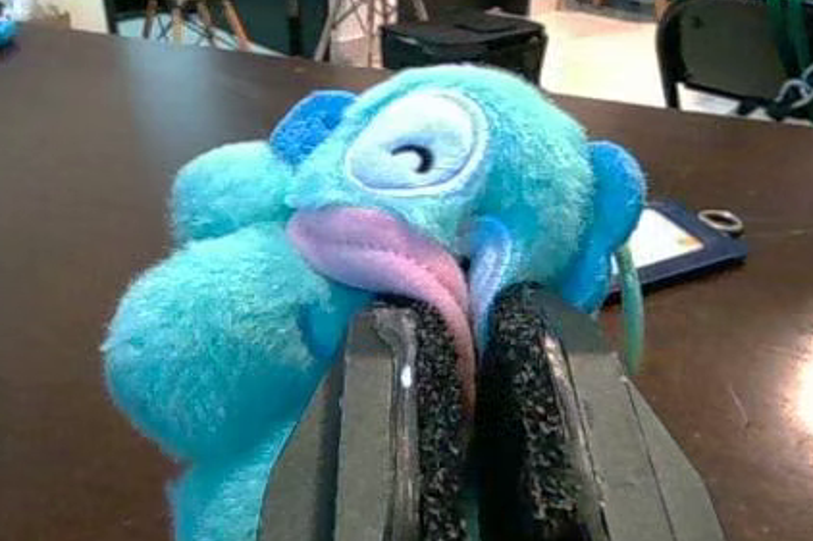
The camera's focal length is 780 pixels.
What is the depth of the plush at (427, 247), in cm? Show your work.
Actual span ≈ 7.3 cm
Edge pixels: (153, 439), (586, 138)
Span in pixels = √((586 - 153)² + (439 - 138)²) = 527 px
Distance = focal length · actual span / span in pixels = 780 · 7.3 / 527 = 10.8 cm
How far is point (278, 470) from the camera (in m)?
0.07
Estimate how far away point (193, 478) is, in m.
0.10
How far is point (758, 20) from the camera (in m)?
0.84
